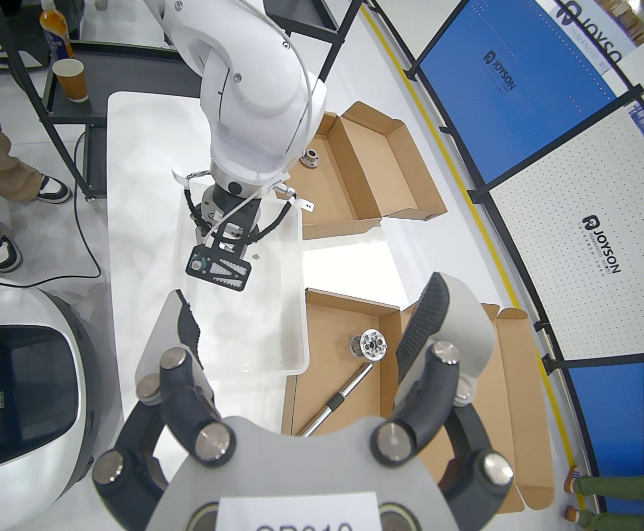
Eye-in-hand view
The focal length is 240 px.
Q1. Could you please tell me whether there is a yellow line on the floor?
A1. Yes, a yellow line runs along the floor beside the panels.

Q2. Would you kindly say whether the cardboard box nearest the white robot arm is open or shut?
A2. It is open.

Q3. Tell me the distance from the viewpoint to the round hub @ <369, 347>. No need to be exact.
A3. 449 mm.

Q4. Tell me the distance from the camera to point <82, 518>. No need to be exact.
A4. 637 mm.

Q5. How far is the long rod @ <344, 393> from the round hub @ <369, 347>? No need to be exact.
A5. 94 mm.

Q6. How far away does the long rod @ <344, 393> sit from the point where this was shot? No need to be exact.
A6. 441 mm.

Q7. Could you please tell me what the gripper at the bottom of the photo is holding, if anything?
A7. Nothing; its jaws are empty.

